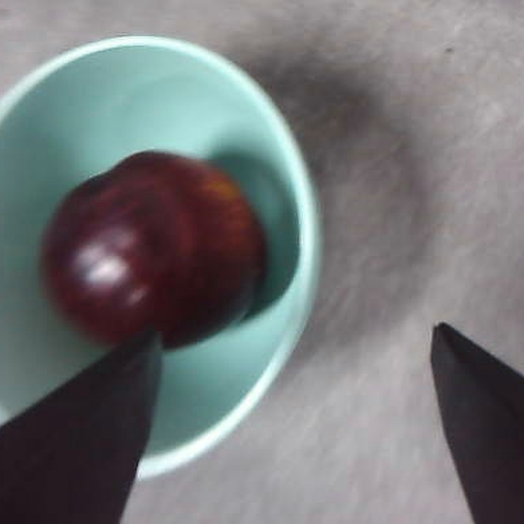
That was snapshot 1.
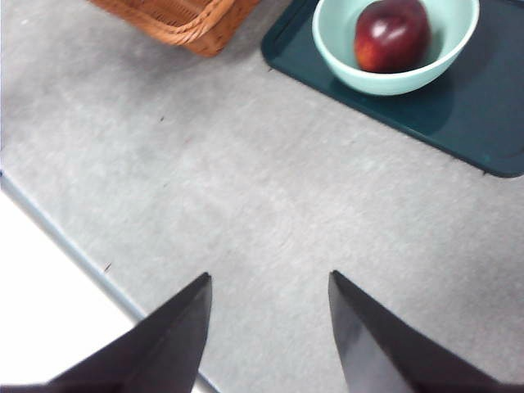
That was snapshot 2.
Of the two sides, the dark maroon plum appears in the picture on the right.
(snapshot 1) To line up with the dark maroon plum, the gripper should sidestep left.
